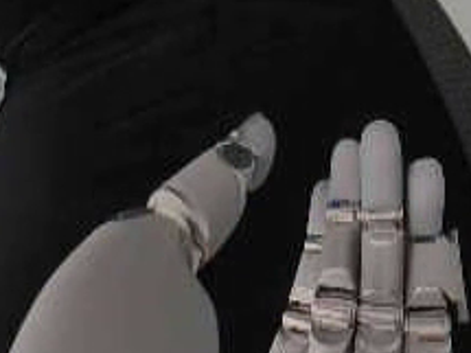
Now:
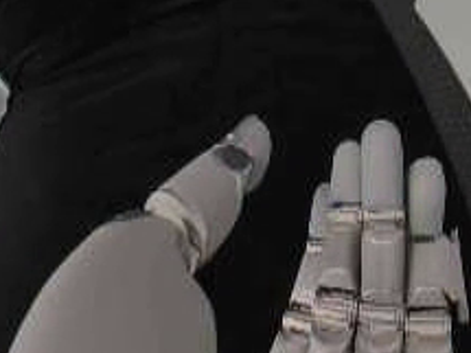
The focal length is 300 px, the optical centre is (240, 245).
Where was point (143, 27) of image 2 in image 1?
[138, 3]
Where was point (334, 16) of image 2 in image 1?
out of view
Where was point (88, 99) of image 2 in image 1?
[86, 78]
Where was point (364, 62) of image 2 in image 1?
[362, 25]
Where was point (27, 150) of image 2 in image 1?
[26, 133]
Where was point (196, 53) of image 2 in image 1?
[192, 25]
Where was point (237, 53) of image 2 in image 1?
[234, 22]
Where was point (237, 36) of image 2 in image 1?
[233, 5]
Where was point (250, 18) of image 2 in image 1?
out of view
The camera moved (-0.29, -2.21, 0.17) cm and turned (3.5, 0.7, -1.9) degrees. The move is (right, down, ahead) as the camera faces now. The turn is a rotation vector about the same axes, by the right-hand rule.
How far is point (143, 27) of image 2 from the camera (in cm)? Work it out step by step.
In image 1: (138, 3)
Lens distortion: too large to triangulate
Depth by eye ≈ 108.4 cm
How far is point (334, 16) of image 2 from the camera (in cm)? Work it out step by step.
In image 1: out of view, so can't triangulate
Depth by eye ≈ 83.9 cm
